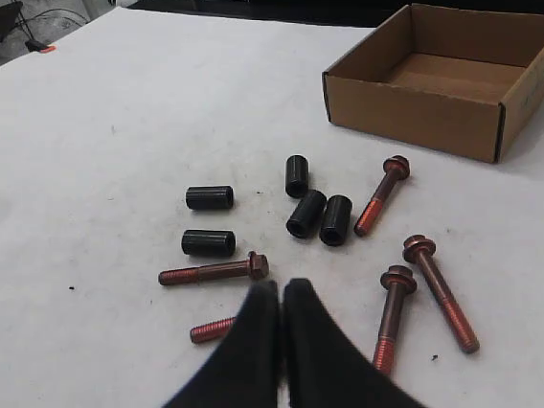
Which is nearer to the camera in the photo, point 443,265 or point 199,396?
point 199,396

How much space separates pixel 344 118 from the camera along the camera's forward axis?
41.3 cm

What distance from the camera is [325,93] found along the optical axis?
409 mm

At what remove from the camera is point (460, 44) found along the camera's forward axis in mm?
460

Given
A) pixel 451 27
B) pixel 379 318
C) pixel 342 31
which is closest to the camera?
pixel 379 318

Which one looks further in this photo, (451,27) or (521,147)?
(451,27)

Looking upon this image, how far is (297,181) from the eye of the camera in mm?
354

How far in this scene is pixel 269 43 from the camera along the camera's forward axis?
1.938ft

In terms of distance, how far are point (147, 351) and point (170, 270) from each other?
0.056 meters

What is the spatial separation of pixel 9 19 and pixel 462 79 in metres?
2.216

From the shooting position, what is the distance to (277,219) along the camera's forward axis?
1.144ft

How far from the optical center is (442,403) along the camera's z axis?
230mm

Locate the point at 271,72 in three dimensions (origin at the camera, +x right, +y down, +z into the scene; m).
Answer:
(-0.001, -0.150, 0.530)

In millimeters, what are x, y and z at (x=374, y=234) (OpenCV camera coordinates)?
(70, 21, 319)

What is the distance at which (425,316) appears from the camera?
266 millimetres

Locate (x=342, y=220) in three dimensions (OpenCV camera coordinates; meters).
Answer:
(0.048, 0.011, 0.315)

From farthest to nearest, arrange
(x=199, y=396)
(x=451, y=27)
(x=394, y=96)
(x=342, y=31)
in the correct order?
(x=342, y=31) → (x=451, y=27) → (x=394, y=96) → (x=199, y=396)

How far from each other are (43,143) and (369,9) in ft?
1.428

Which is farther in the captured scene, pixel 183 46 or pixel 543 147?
pixel 183 46

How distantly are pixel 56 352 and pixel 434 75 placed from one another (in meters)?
0.397

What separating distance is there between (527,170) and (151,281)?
0.277m

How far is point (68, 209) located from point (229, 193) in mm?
150

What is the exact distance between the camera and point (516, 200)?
31.6 cm
